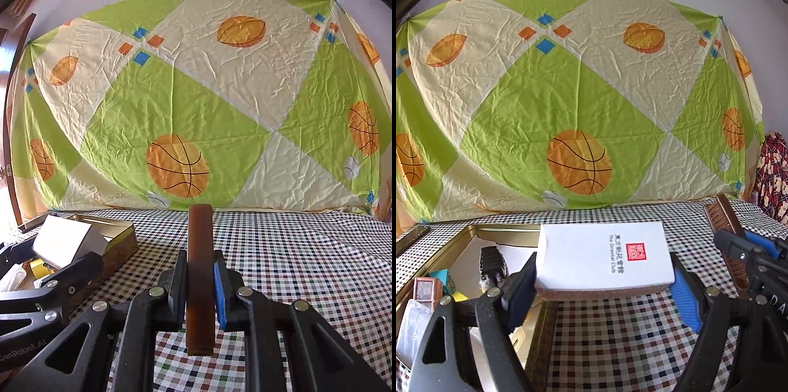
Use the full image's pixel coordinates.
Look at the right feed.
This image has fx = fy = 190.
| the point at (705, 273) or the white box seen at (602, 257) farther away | point at (705, 273) |
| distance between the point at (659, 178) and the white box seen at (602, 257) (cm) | 43 |
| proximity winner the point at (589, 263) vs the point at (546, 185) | point at (589, 263) |
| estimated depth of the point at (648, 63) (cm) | 38 |
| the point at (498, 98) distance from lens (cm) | 34 |
